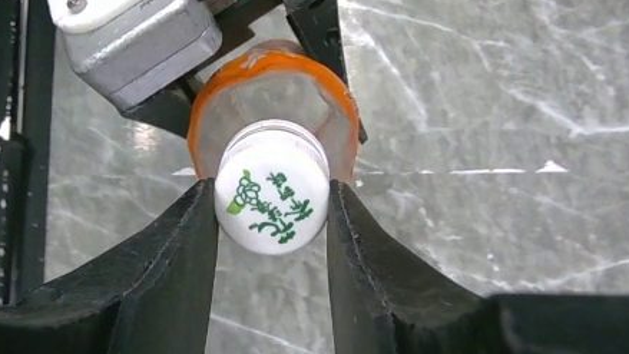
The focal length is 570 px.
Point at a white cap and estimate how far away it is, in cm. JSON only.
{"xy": [272, 175], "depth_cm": 13.6}
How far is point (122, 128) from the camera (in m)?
0.467
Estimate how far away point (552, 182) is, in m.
0.466
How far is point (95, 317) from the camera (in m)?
0.062
